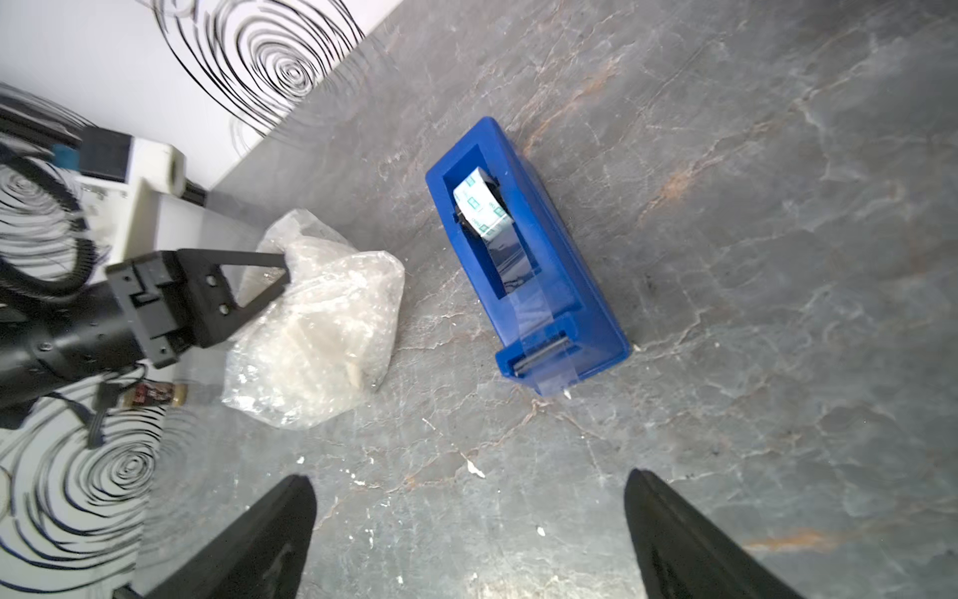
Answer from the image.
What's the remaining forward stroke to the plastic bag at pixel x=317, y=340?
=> 0.146 meters
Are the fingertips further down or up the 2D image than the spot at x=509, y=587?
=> up
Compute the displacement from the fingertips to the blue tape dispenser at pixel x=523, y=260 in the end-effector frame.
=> 0.029 meters to the right; 0.022 meters up; 0.115 meters forward
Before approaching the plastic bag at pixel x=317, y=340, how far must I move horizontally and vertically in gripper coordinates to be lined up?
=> 0.115 meters to the left; 0.049 meters down
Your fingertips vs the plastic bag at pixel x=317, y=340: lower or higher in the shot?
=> lower
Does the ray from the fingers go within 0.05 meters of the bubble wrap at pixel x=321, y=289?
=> no
